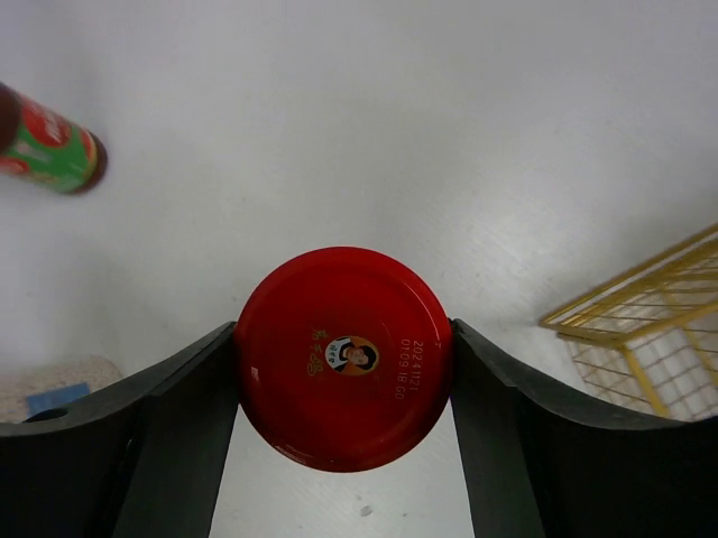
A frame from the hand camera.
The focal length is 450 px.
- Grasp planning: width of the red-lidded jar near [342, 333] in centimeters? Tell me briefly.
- The red-lidded jar near [342, 333] has a width of 6.0 cm.
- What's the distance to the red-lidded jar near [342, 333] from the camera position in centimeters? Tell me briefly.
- From where the picture was taken, the red-lidded jar near [342, 333] is about 12.6 cm away.
